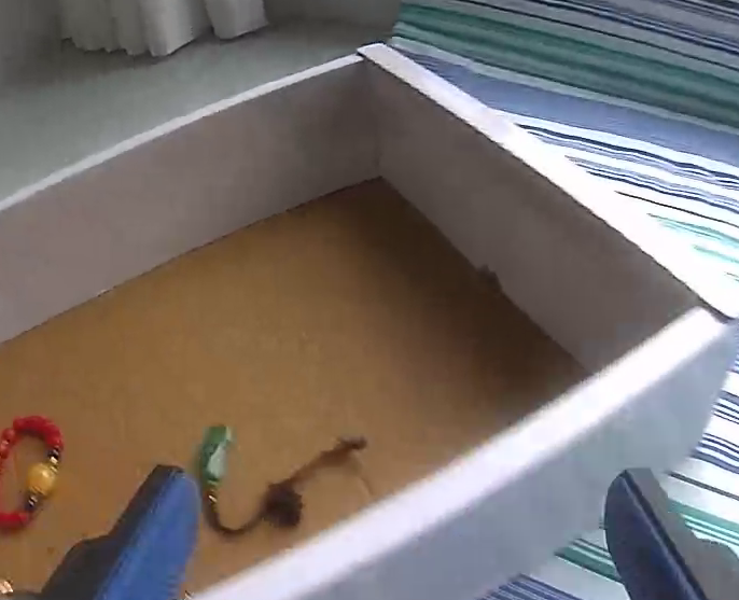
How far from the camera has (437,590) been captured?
22.7 cm

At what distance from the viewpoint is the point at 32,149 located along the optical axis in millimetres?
638

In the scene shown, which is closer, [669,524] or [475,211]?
[669,524]

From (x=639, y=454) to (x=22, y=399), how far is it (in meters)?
0.35

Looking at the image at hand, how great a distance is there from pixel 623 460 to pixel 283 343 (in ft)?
0.67

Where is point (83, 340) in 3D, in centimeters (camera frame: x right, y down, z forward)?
(-18.5, 2.7, 40.0)

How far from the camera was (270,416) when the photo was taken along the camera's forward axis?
33.9cm

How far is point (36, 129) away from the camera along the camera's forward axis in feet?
2.20

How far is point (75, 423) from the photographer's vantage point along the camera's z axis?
35.1 centimetres

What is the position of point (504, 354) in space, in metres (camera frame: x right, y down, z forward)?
(0.072, 0.029, 0.347)

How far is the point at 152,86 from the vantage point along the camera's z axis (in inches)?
27.06

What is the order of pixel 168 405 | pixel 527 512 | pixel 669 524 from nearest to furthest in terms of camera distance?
pixel 669 524, pixel 527 512, pixel 168 405

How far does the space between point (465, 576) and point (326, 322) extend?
7.34 inches

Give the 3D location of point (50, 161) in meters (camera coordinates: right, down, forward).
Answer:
(-0.325, -0.139, 0.607)

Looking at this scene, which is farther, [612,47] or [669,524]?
[612,47]

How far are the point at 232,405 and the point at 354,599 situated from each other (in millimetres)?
171

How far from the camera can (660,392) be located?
216mm

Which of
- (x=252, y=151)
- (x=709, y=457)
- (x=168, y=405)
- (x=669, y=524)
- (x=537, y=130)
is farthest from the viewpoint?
(x=537, y=130)

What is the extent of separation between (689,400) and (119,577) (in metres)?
0.22

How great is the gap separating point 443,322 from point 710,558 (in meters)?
0.29

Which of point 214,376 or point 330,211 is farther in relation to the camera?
point 330,211

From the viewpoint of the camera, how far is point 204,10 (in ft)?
2.51

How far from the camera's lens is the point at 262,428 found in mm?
334
